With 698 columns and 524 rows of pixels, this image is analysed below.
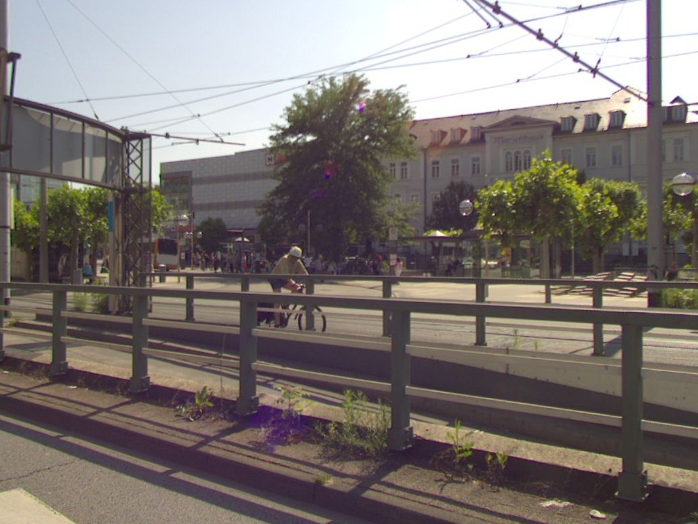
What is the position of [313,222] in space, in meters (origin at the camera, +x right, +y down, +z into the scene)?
(-2.69, -2.86, 50.71)

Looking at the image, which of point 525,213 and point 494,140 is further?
point 494,140

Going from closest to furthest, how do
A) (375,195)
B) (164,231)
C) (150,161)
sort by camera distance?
1. (150,161)
2. (164,231)
3. (375,195)

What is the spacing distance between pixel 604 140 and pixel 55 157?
6731 cm

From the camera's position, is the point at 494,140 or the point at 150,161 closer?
the point at 150,161

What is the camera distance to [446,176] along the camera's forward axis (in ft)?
260

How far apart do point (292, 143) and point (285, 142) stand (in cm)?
283

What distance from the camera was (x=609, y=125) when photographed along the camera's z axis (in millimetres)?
71048

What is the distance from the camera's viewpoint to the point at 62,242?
99.9 ft

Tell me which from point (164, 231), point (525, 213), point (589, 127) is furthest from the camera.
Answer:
point (589, 127)

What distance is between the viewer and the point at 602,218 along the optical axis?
77.4 feet

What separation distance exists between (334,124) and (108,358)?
3970cm

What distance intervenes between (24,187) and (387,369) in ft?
21.5

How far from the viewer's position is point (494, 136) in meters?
75.2

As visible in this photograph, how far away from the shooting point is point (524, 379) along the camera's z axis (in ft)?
28.7

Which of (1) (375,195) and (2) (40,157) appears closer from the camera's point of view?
(2) (40,157)

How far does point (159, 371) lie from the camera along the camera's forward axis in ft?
38.9

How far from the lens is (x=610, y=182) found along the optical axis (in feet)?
232

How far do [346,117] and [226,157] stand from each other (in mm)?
30124

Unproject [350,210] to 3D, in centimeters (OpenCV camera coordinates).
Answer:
(4, -378, 5082)

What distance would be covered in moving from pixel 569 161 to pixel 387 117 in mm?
29603

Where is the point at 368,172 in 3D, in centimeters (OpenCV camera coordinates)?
(146, -690, 5345)

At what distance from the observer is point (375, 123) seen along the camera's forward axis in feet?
165
